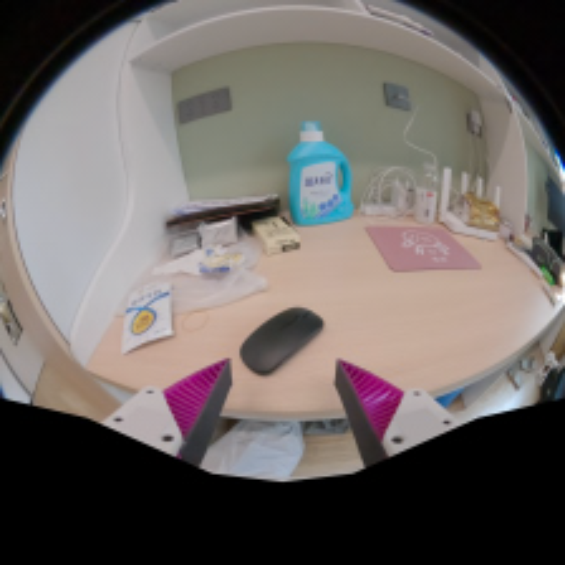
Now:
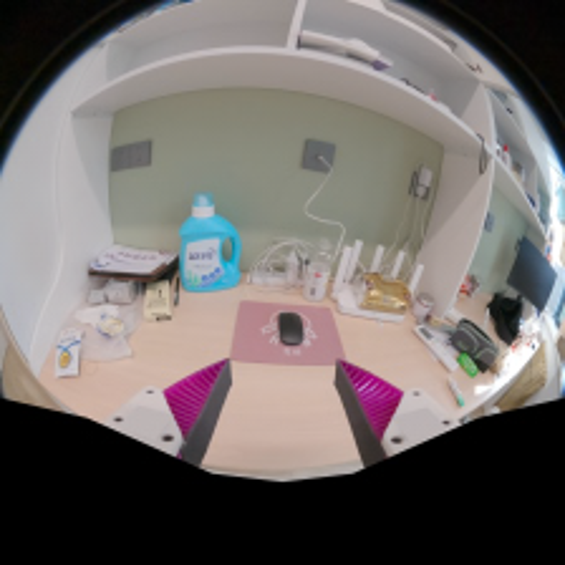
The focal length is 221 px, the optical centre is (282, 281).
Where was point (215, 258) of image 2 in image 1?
[333, 183]
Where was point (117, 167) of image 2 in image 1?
[187, 119]
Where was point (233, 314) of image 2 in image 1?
[365, 236]
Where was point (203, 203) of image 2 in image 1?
[311, 128]
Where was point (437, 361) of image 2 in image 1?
[530, 270]
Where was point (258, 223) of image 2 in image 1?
[358, 155]
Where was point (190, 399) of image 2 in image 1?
on the gripper
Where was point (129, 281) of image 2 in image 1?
[232, 217]
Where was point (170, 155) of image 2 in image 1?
[254, 98]
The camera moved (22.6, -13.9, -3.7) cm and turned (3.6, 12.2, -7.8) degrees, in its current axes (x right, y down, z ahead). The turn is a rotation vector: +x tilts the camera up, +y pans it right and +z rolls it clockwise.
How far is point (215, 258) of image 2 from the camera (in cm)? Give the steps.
In image 1: (333, 183)
Lens distortion: too large to triangulate
Depth ≈ 58.0 cm
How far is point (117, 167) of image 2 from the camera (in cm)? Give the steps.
In image 1: (187, 119)
Lens distortion: too large to triangulate
Depth ≈ 49.8 cm
